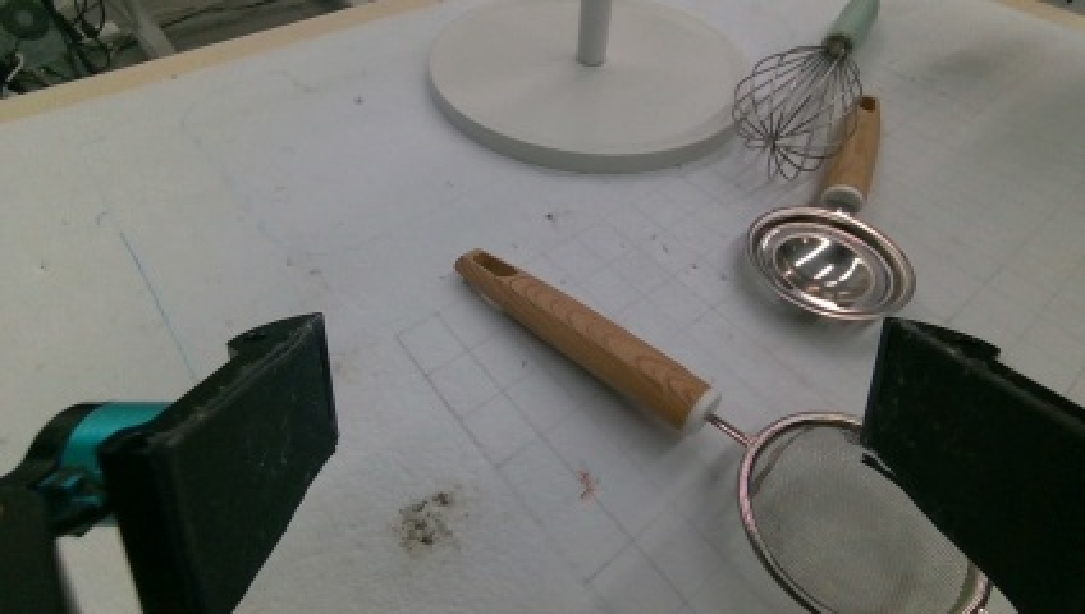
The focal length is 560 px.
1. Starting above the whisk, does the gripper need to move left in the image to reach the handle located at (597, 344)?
yes
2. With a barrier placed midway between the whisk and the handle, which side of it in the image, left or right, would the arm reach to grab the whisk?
right
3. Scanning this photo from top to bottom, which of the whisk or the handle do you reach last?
the handle
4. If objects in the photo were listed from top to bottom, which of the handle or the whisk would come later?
the handle
